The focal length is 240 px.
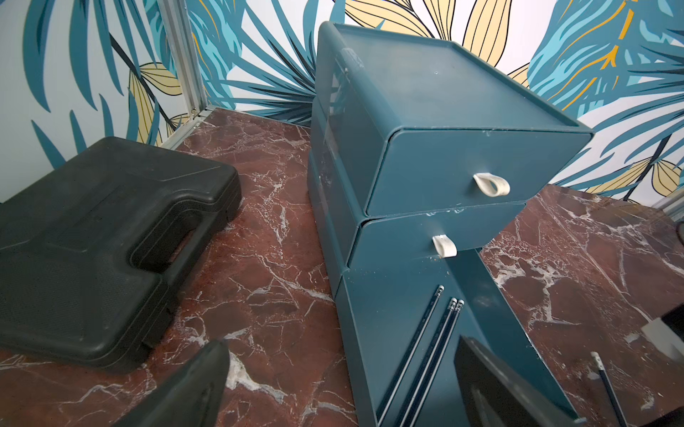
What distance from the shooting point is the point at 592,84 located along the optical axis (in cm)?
47.0

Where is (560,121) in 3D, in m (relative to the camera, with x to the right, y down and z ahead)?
(0.182, -0.071, 0.198)

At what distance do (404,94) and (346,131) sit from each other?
2.13 inches

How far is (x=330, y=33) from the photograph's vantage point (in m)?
0.23

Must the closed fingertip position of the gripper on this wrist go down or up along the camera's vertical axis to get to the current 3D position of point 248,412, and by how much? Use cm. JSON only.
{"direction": "down", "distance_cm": 12.2}

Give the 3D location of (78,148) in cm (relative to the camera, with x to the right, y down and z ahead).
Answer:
(-37.7, -8.6, 34.2)

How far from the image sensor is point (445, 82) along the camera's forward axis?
0.21 meters

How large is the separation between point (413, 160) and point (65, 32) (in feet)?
1.50

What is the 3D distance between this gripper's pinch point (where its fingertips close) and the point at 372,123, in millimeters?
123

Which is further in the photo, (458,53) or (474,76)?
(458,53)

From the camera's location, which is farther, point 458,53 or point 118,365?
point 458,53

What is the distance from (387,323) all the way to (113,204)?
0.33m

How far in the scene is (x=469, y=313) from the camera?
31.7 centimetres

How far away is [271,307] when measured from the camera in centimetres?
28.2

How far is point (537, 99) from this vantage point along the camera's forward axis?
0.715 feet

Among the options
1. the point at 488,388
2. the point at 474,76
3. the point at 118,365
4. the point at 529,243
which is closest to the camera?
the point at 488,388

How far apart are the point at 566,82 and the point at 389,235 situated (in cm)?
54.1

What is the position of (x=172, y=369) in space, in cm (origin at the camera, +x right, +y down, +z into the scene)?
(-16.2, 14.1, 23.0)

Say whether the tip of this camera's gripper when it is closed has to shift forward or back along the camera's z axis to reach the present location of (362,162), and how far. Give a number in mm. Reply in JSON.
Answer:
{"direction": "forward", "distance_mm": 83}

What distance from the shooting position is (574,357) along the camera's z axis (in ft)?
1.02

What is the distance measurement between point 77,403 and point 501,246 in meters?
0.55

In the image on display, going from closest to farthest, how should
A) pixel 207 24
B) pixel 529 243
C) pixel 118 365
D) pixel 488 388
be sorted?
pixel 488 388 → pixel 118 365 → pixel 529 243 → pixel 207 24

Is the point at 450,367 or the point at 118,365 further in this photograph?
the point at 450,367

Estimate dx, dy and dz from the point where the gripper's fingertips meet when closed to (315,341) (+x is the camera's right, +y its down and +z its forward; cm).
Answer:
(-3.0, 8.5, 17.3)

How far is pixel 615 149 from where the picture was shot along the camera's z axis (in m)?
0.55

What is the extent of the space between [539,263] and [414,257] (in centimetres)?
29.6

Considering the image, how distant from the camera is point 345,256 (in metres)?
0.23
